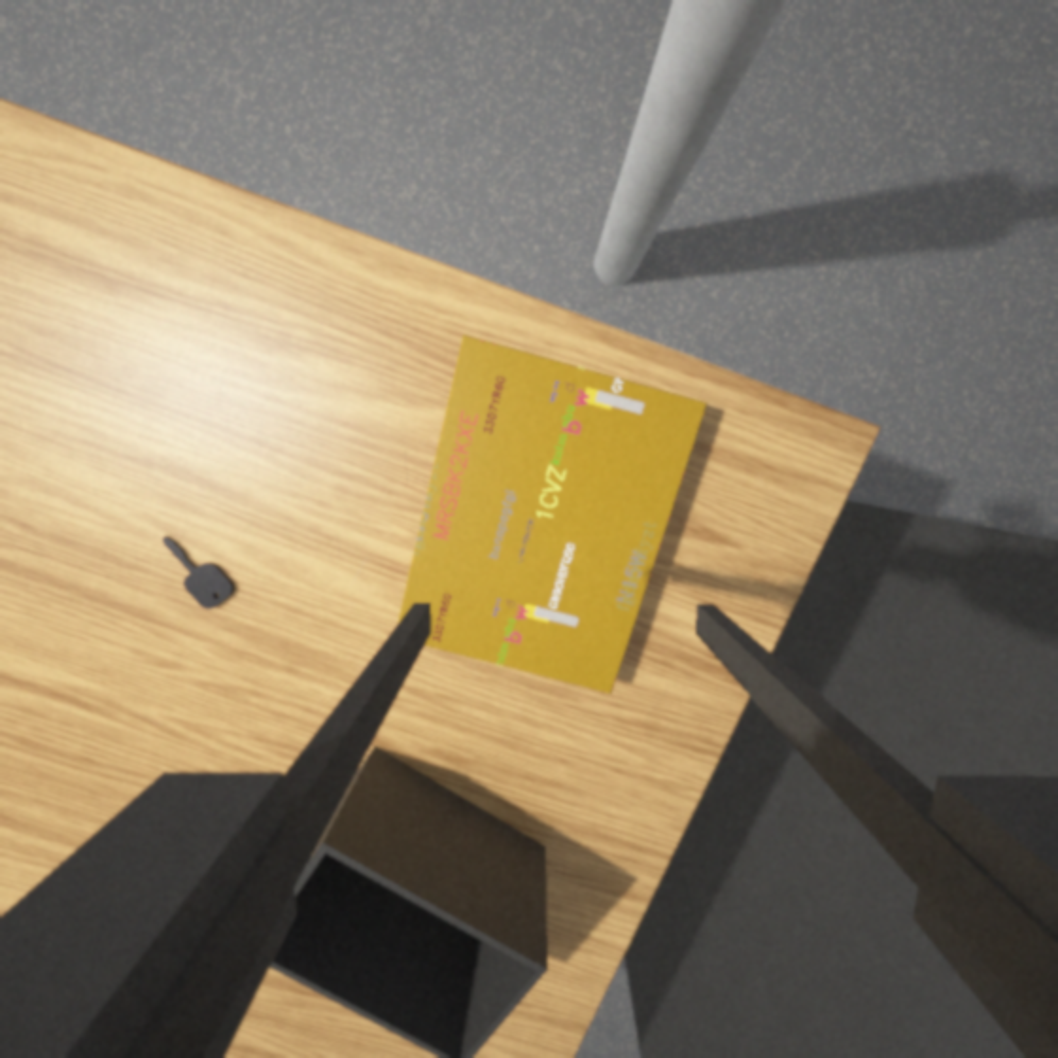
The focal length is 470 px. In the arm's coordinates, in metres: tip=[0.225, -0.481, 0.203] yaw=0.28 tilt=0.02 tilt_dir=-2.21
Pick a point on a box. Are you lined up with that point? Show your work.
Box: pixel (546, 512)
Going straight down, the gripper lands at: (552, 540)
Error right in the image: about -0.003 m
Error up in the image: about 0.015 m
Image right, in the arm's axes = (cos(yaw), sin(yaw)) = (cos(0.28), sin(0.28)) = (0.961, 0.276)
Image up, in the arm's axes = (-sin(yaw), cos(yaw)) = (-0.276, 0.961)
Move = error right * image right + error up * image up = -0.003 * (0.961, 0.276) + 0.015 * (-0.276, 0.961) = (-0.007, 0.014) m
Goal = tip + move = (0.225, -0.481) + (-0.007, 0.014) = (0.218, -0.467) m
Length of the move = sqrt((-0.007)^2 + 0.014^2) = 0.016 m
Lined up (within 0.02 m)? 0.016 < 0.02, so yes
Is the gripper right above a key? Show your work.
Key: pixel (203, 579)
Going straight down, the gripper lands at: (552, 540)
Error right in the image: about -0.211 m
Error up in the image: about -0.029 m
Image right, in the arm's axes = (cos(yaw), sin(yaw)) = (cos(0.28), sin(0.28)) = (0.961, 0.276)
Image up, in the arm's axes = (-sin(yaw), cos(yaw)) = (-0.276, 0.961)
Move = error right * image right + error up * image up = -0.211 * (0.961, 0.276) + (-0.029) * (-0.276, 0.961) = (-0.195, -0.086) m
Goal = tip + move = (0.225, -0.481) + (-0.195, -0.086) = (0.030, -0.567) m
Length of the move = sqrt((-0.195)^2 + (-0.086)^2) = 0.213 m
Lined up (within 0.02 m)? 0.213 >= 0.02, so no
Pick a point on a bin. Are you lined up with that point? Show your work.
Bin: pixel (405, 941)
Going straight down, the gripper lands at: (552, 540)
Error right in the image: about -0.091 m
Error up in the image: about -0.254 m
Image right, in the arm's axes = (cos(yaw), sin(yaw)) = (cos(0.28), sin(0.28)) = (0.961, 0.276)
Image up, in the arm's axes = (-sin(yaw), cos(yaw)) = (-0.276, 0.961)
Move = error right * image right + error up * image up = -0.091 * (0.961, 0.276) + (-0.254) * (-0.276, 0.961) = (-0.017, -0.269) m
Goal = tip + move = (0.225, -0.481) + (-0.017, -0.269) = (0.208, -0.750) m
Length of the move = sqrt((-0.017)^2 + (-0.269)^2) = 0.270 m
Lined up (within 0.02 m)? 0.270 >= 0.02, so no
